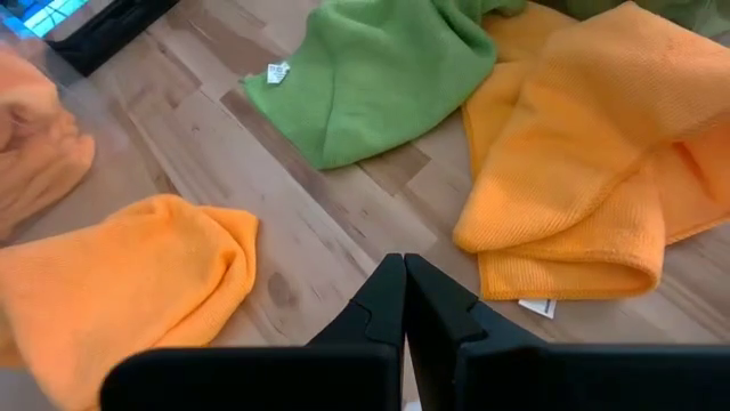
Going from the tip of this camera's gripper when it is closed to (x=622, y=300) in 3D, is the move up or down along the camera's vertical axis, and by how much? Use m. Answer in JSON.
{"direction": "down", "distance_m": 0.037}

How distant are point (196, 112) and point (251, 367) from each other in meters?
0.418

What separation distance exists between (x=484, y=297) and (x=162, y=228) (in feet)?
0.852

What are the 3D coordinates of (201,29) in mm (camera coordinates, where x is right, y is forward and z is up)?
(-213, 462, 223)

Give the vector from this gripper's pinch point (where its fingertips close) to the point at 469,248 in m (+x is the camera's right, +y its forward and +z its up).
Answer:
(0.053, 0.129, -0.008)

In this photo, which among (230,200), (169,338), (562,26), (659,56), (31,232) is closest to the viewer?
(659,56)

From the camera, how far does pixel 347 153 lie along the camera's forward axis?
29.9cm

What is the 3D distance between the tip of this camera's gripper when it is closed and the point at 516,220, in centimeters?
14.7

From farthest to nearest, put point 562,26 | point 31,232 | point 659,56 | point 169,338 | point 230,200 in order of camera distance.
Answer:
point 31,232 > point 230,200 > point 562,26 > point 169,338 > point 659,56

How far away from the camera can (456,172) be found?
0.916 ft

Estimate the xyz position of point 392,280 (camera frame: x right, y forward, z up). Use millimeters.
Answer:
(5, 85, -17)

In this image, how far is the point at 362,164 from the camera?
30.6cm

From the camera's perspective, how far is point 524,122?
9.86 inches

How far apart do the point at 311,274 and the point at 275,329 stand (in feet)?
0.153

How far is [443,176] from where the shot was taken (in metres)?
0.281

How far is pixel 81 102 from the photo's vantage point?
1.542 ft

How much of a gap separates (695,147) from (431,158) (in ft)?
0.532

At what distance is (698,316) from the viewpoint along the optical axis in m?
0.202

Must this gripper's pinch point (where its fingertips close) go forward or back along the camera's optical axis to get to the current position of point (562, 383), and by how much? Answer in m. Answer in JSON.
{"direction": "back", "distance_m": 0.074}

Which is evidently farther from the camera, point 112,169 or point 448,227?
point 112,169

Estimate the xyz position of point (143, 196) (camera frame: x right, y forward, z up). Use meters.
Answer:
(-0.225, 0.364, 0.010)

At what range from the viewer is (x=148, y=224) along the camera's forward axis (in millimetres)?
306

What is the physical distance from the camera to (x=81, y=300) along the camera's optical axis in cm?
27.7

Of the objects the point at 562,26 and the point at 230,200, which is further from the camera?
the point at 230,200

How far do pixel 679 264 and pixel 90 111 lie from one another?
0.599 m

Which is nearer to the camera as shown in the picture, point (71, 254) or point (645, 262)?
point (645, 262)

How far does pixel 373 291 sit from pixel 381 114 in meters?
0.251
